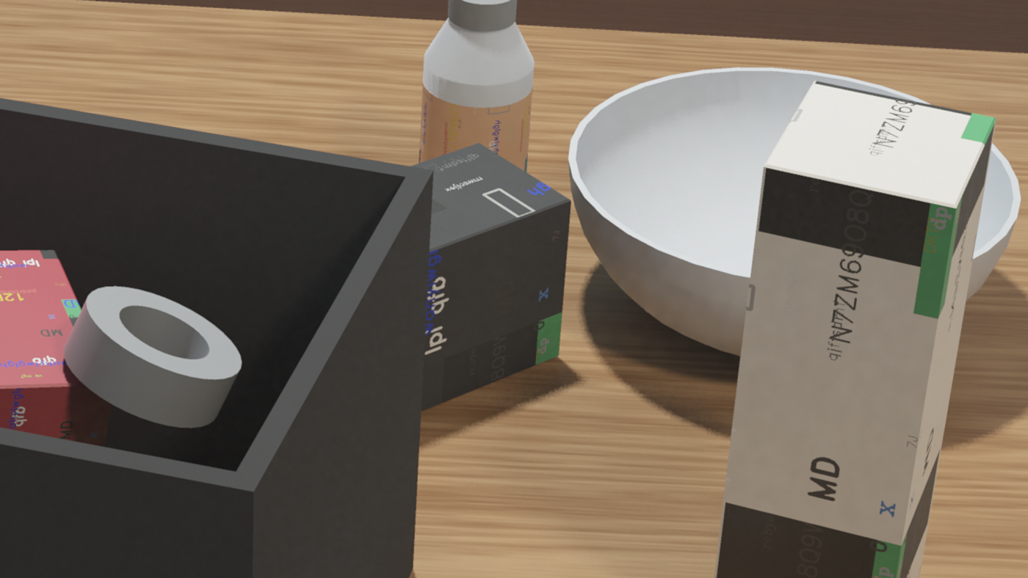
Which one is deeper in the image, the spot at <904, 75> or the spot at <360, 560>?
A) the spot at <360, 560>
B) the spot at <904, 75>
B)

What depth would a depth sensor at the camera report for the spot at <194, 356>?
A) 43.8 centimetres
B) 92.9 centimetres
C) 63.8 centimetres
B)

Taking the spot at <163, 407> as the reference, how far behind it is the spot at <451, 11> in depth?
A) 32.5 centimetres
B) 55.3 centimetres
A)

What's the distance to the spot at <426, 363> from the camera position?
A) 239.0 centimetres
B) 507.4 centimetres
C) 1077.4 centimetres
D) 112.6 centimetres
D)

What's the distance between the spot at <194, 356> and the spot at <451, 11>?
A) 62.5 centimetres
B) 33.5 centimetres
B)

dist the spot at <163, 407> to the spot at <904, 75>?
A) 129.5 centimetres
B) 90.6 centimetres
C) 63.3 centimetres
C)

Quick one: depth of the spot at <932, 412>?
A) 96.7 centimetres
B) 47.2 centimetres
A)

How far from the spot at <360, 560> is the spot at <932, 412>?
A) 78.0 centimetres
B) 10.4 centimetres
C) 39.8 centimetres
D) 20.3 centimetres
D)

